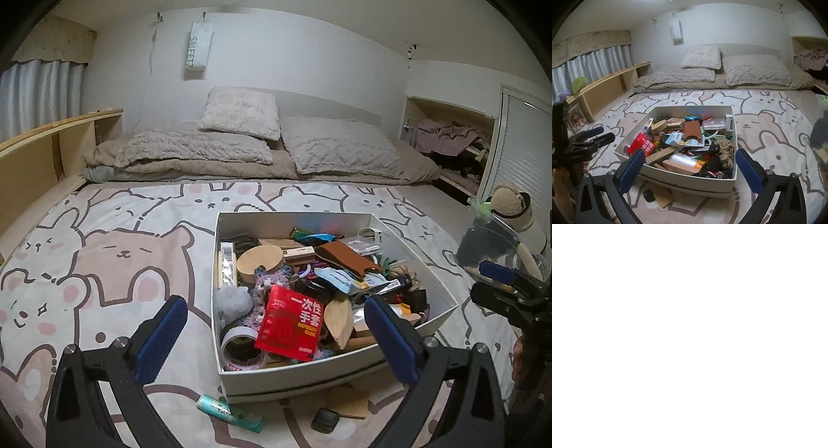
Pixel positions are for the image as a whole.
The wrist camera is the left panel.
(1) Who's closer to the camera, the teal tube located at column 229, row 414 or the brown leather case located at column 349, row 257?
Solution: teal tube
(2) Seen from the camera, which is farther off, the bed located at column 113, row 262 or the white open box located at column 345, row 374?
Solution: bed
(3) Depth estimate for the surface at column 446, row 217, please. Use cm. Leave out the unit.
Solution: 71.5
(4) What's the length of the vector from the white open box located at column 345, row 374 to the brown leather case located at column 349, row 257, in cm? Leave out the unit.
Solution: 16.6
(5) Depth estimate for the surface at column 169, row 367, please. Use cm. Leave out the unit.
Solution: 21.5
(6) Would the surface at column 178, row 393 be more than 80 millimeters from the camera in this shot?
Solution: yes
